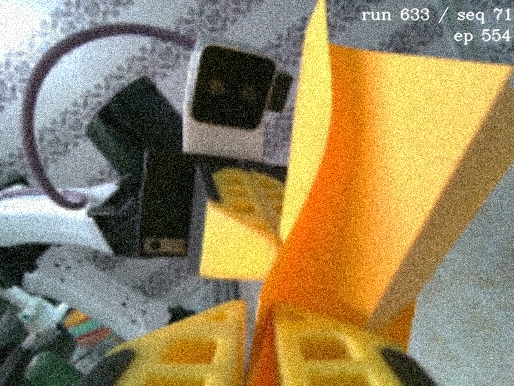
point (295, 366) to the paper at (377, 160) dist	5.8 cm
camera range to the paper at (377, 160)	8.9 cm
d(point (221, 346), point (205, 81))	13.8 cm
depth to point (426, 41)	68.4 cm
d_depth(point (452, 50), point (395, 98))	61.1 cm
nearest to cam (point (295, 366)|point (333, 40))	point (295, 366)
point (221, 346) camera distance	6.5 cm
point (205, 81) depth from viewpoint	16.7 cm
